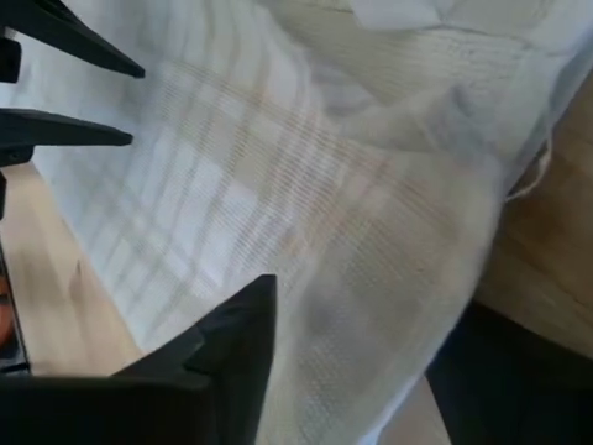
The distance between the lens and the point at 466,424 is 2.9 in.
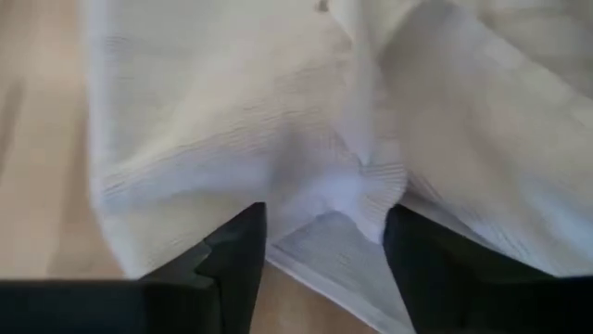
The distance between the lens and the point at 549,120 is 5.1 in.
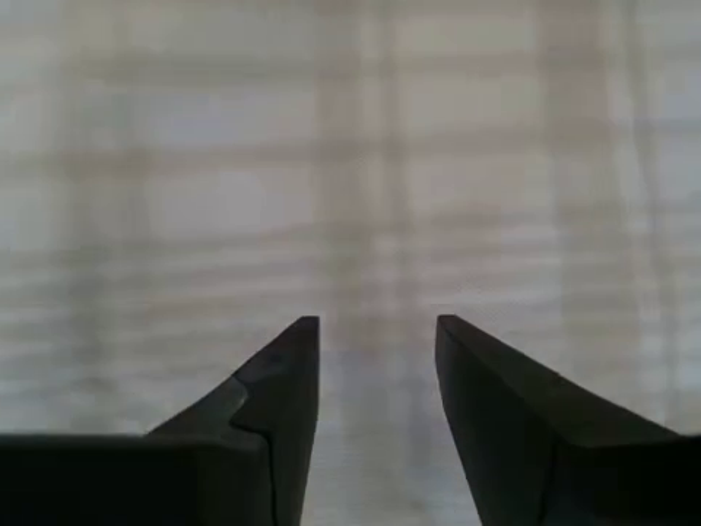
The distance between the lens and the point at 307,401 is 3.2 in.
